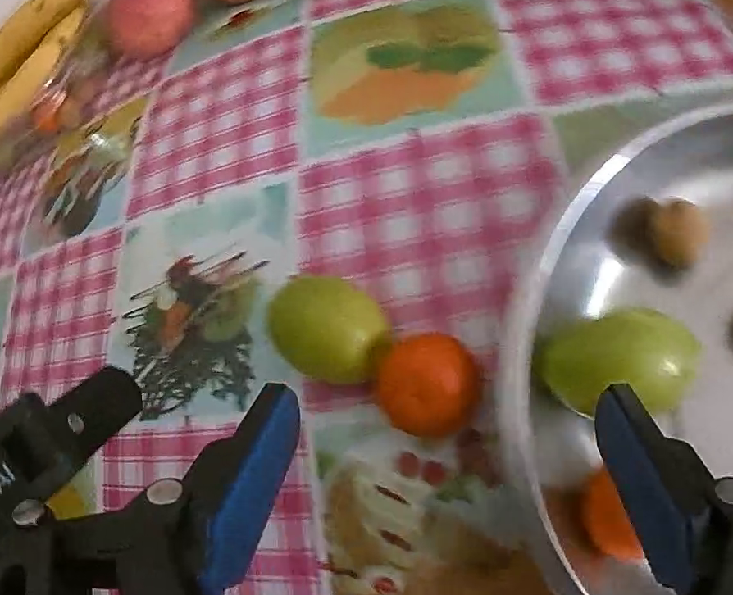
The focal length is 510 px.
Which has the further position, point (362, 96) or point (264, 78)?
point (264, 78)

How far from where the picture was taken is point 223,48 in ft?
1.069

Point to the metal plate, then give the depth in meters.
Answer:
(732, 157), 0.164 meters

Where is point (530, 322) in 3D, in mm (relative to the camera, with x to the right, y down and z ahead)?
(53, 8, 156)

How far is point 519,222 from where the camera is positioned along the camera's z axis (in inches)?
8.00

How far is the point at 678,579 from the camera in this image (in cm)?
5.9

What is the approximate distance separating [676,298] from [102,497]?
0.285 meters

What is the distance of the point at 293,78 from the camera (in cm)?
28.1

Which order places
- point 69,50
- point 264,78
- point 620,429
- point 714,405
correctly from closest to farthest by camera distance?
point 620,429 → point 714,405 → point 264,78 → point 69,50

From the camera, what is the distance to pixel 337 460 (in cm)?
19.3

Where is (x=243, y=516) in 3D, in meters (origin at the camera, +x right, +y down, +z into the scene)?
(-0.023, 0.040, 0.084)

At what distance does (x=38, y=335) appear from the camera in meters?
0.285

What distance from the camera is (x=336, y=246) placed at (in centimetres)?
22.9

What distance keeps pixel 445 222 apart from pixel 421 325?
48 millimetres

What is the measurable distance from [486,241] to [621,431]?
4.97 inches

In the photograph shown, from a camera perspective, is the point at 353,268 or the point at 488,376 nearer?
the point at 488,376

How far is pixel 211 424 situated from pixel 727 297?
0.745 feet

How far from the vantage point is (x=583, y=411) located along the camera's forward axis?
146mm

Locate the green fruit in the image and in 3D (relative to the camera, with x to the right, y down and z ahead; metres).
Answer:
(328, 329), at (-0.013, 0.011, 0.176)
